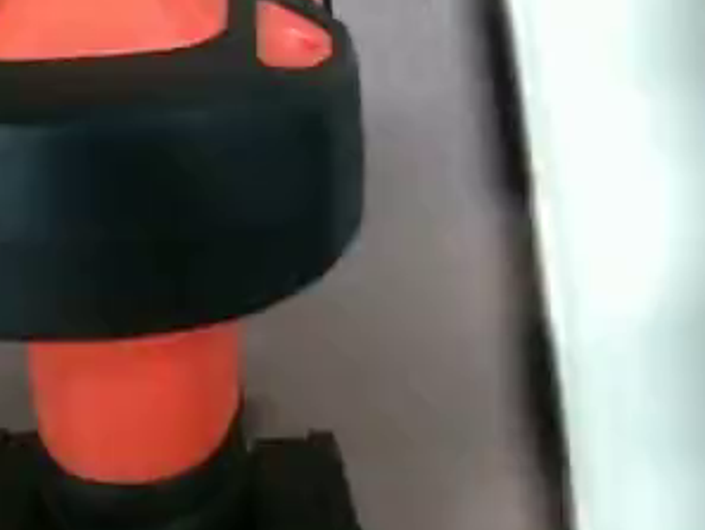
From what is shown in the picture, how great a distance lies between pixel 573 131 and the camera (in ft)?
0.649

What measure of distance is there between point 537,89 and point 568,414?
69 mm

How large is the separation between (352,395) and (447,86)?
0.069 metres

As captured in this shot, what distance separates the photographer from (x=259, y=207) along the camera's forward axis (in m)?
0.088

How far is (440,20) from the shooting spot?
0.626ft

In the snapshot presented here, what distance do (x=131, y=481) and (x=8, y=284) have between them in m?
0.039

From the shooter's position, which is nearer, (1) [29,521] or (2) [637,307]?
(1) [29,521]

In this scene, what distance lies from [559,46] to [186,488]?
0.406 ft

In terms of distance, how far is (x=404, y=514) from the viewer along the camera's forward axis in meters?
0.212

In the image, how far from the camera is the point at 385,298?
20.2 cm

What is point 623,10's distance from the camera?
0.194 meters

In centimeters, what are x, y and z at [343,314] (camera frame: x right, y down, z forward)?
(-0.3, 1.0, 20.2)

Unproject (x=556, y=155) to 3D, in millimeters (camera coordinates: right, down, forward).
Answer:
(42, -23, 199)

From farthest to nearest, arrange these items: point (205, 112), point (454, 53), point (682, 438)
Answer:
point (682, 438) > point (454, 53) > point (205, 112)

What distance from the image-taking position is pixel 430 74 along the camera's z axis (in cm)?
19.3

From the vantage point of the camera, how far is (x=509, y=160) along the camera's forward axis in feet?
0.651

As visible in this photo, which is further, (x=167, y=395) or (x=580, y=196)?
(x=580, y=196)

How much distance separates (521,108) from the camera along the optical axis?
194mm

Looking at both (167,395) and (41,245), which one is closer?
(41,245)

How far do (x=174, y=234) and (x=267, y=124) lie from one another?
0.014 metres

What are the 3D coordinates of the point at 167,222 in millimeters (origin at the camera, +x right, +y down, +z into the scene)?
(-17, -4, 85)

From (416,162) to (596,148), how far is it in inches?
1.47

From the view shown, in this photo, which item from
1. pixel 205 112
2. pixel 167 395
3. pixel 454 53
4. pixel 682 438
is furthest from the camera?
pixel 682 438
